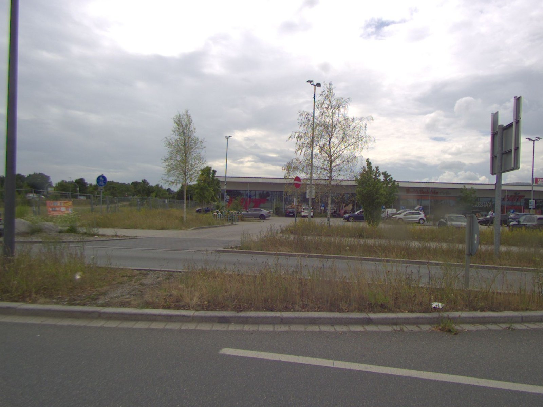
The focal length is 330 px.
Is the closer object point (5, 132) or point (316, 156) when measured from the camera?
point (5, 132)

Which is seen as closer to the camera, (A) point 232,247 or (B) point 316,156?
(A) point 232,247

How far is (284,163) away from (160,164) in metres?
7.36

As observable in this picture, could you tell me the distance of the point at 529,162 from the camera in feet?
130

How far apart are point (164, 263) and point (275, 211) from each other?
45860 millimetres

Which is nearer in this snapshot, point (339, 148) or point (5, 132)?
point (5, 132)

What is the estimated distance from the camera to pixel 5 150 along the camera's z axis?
5.58 metres

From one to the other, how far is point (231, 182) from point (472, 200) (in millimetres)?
42700

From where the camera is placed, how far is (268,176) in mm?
59761

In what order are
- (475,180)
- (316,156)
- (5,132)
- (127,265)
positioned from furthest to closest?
(475,180) → (316,156) → (127,265) → (5,132)

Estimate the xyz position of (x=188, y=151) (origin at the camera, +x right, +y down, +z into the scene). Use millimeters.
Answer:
(-5080, -3092, 20764)

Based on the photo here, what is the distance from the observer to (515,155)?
943 centimetres

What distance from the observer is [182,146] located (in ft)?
65.9

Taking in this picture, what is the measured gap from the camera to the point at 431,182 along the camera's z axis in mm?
57129

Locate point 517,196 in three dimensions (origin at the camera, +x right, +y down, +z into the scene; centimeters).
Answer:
(4528, -129, 5985)

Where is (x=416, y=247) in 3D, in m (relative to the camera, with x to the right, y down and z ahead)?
(4.84, 1.42, 10.97)

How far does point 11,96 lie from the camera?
5.64m

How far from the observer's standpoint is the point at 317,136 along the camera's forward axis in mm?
17836

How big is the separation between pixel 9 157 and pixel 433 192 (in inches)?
2587

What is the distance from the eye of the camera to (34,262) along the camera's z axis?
5759 millimetres

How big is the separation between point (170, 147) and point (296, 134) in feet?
25.9

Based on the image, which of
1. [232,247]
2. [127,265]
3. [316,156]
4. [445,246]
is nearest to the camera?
[127,265]

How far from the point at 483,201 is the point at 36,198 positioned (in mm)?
66595
